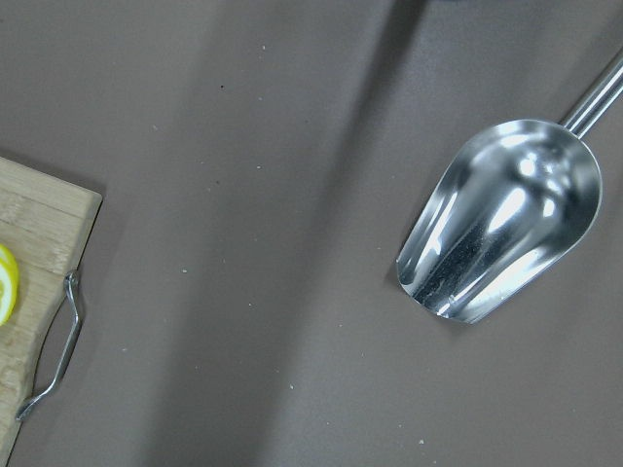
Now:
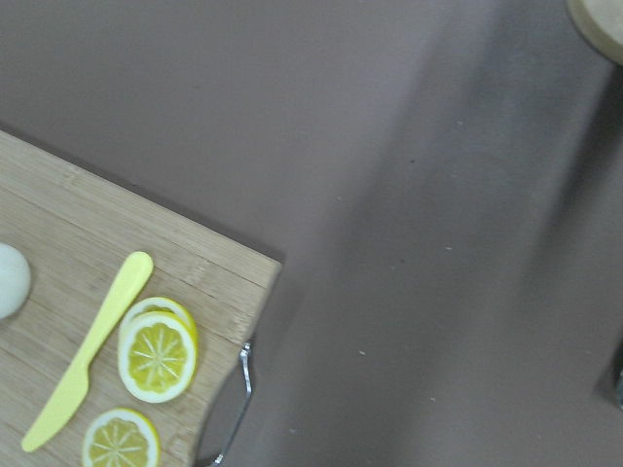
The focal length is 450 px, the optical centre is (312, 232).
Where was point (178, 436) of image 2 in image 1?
[9, 367]
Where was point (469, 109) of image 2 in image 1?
[271, 33]
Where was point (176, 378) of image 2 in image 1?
out of view
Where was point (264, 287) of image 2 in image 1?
[81, 217]
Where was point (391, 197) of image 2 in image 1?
[203, 122]
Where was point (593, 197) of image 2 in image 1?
[382, 111]
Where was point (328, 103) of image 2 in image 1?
[137, 32]
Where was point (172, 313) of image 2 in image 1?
out of view
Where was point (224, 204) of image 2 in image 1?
[39, 140]
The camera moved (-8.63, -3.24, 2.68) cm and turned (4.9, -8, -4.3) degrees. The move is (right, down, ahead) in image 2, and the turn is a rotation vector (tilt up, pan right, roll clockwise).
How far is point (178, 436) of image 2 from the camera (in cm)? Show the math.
Match in image 1: (9, 367)
Lens distortion: small
Without the rotation = (9, 367) rotated by (-4.9, 8, 4.3) degrees = (77, 377)
Parallax in x = 77 − 178 = -101 px
Pixels from centre = 77 − 312 = -235 px
Depth = (focal length × move right − pixels from centre × move ahead) ÷ parallax = (450 × (-8.63) − (-235) × 2.68) ÷ (-101) = (-3883.5 − (-629.8)) ÷ (-101) = -3253.7 ÷ (-101) = 32.2 cm
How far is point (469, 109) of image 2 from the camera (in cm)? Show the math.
Match in image 1: (271, 33)
Lens distortion: small
Without the rotation = (271, 33) rotated by (-4.9, 8, 4.3) degrees = (347, 77)
Parallax in x = 347 − 469 = -122 px
Pixels from centre = 347 − 312 = 35 px
Depth = (focal length × move right − pixels from centre × move ahead) ÷ parallax = (450 × (-8.63) − 35 × 2.68) ÷ (-122) = (-3883.5 − 93.8) ÷ (-122) = -3977.3 ÷ (-122) = 32.6 cm
